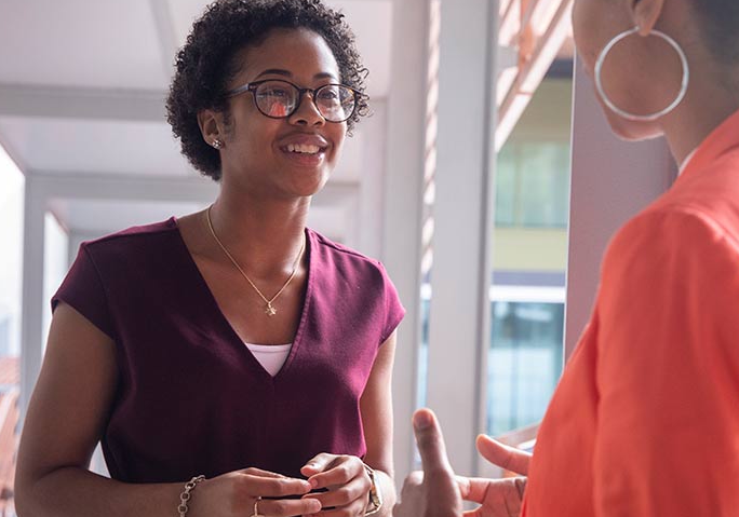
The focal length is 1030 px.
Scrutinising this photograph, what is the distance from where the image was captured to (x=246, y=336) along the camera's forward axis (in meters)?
1.62

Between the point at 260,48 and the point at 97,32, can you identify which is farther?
the point at 97,32

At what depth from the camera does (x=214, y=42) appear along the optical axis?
175cm

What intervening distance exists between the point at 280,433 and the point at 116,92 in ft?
10.8

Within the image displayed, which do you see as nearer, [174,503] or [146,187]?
[174,503]

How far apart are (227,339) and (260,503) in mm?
291

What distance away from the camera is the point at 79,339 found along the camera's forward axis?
1508 millimetres

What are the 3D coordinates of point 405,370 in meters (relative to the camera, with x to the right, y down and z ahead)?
(0.12, 0.38, 3.53)

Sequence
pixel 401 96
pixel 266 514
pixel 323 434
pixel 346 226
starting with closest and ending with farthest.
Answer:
1. pixel 266 514
2. pixel 323 434
3. pixel 401 96
4. pixel 346 226

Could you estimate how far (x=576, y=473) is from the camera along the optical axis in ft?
2.70

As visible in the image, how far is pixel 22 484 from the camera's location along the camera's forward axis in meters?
1.52

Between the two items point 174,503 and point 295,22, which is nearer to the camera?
point 174,503

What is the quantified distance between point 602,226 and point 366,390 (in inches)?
19.0

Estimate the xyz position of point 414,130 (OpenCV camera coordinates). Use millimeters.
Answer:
(156, -448, 3586)

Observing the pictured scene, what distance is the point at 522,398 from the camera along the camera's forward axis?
27.6 ft

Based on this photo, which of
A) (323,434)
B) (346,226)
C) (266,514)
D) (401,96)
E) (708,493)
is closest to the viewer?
(708,493)

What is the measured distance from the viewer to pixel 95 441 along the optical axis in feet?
5.10

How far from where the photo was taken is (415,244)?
3.74 m

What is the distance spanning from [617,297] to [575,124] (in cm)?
102

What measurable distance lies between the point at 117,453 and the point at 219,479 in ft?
0.79

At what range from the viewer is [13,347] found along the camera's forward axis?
11.1 meters

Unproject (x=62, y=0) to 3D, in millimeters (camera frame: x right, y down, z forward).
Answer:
(-1074, -904, 3654)

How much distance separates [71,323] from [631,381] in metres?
1.00
